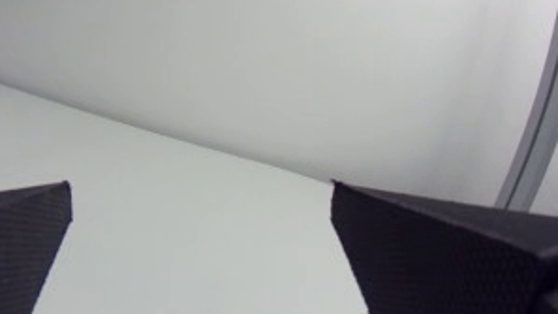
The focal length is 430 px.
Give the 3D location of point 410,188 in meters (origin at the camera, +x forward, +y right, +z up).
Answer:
(0.900, 0.286, -0.075)

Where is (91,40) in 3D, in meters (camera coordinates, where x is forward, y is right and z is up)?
(0.708, -0.342, 0.208)

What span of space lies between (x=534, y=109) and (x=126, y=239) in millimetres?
659

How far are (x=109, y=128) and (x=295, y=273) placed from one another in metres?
0.423

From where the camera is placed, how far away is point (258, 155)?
828 millimetres

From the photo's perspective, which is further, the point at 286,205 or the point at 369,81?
the point at 369,81

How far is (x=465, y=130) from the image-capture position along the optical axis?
0.868 metres

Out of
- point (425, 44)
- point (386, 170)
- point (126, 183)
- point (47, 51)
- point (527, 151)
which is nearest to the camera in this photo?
point (126, 183)

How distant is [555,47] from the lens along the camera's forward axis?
60.4 centimetres

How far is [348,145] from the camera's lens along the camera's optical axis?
2.768 feet

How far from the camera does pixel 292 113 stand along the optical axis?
805mm

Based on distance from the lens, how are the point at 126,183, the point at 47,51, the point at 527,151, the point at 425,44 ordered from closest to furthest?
the point at 126,183
the point at 527,151
the point at 47,51
the point at 425,44

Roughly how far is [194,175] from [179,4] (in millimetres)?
307

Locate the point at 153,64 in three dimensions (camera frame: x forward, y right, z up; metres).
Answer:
(0.740, -0.227, 0.165)

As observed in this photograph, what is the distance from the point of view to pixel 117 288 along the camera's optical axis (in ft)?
1.131

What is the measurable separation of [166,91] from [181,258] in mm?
417

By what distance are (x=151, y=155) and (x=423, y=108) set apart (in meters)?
0.535

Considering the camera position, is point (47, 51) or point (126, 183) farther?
point (47, 51)

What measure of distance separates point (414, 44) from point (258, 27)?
0.307m

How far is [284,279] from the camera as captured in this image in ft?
1.495

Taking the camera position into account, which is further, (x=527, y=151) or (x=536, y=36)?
(x=536, y=36)

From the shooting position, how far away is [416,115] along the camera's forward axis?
84.0cm

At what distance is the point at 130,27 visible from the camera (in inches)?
27.92
